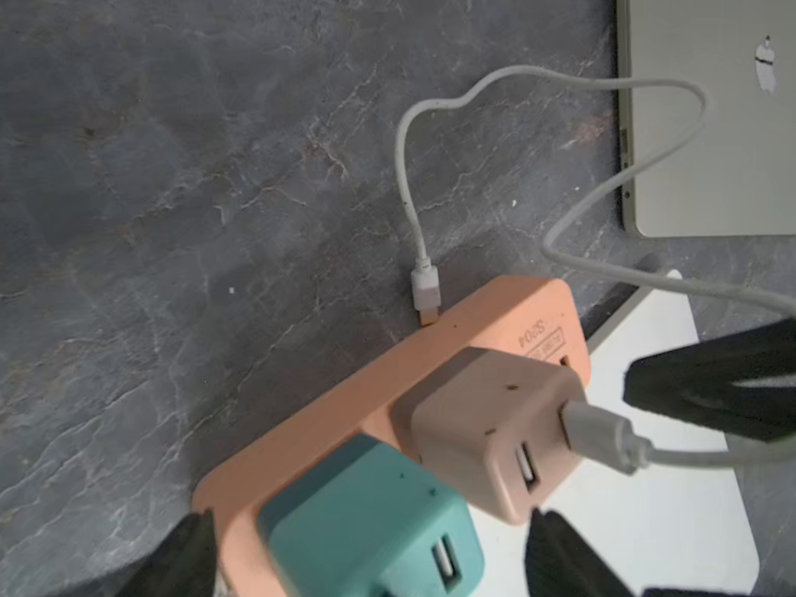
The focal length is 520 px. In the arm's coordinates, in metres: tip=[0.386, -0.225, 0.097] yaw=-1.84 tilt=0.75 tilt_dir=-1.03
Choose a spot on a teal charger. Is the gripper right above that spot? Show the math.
Teal charger: at (355, 567)
Spot straight below the gripper: (223, 420)
Error right in the picture ≈ 0.006 m
Error up in the picture ≈ -0.015 m
Picture right, in the arm's axes = (cos(yaw), sin(yaw)) = (cos(-1.84), sin(-1.84)) = (-0.266, -0.964)
Picture up, in the arm's axes = (-sin(yaw), cos(yaw)) = (0.964, -0.266)
Move = error right · picture right + error up · picture up = 0.006 · (-0.266, -0.964) + (-0.015) · (0.964, -0.266) = (-0.016, -0.002) m
Target = tip + move = (0.386, -0.225) + (-0.016, -0.002) = (0.370, -0.227) m
Distance to move = √((-0.016)² + (-0.002)²) = 0.016 m
Lined up (within 0.02 m)? 0.016 < 0.02, so yes
